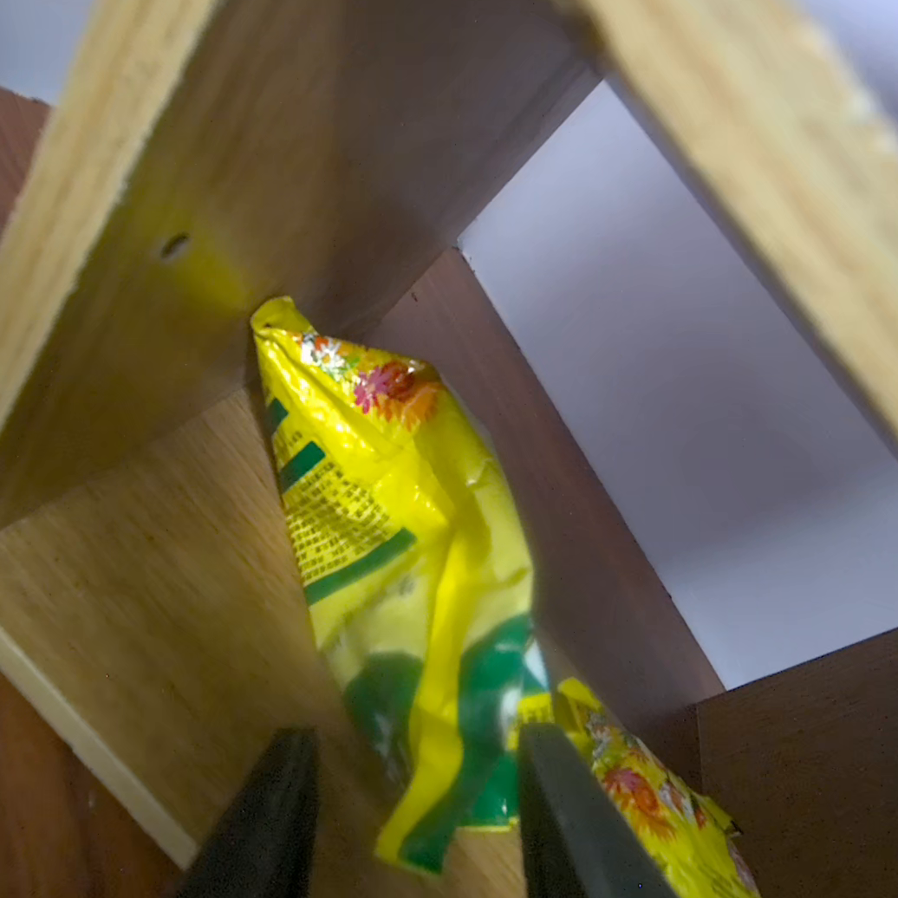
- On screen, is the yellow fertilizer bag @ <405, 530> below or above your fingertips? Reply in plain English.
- In the image, the yellow fertilizer bag @ <405, 530> is above the fingertips.
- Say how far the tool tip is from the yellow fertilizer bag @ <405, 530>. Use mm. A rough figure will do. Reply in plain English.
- The gap is 61 mm.
